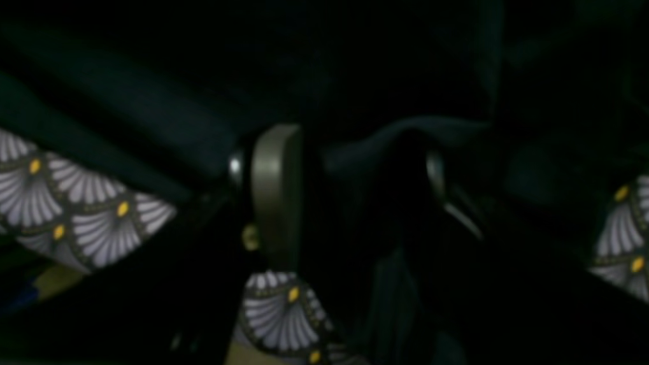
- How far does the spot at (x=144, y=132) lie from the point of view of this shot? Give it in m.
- 0.128 m.
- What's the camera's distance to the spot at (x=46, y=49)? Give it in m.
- 0.127 m or so.
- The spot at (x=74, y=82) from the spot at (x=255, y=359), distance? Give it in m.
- Roughly 0.124 m.
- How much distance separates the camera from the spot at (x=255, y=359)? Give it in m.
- 0.145 m.
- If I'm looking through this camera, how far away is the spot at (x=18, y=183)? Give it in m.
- 0.145 m.
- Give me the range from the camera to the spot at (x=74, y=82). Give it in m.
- That's 0.127 m.
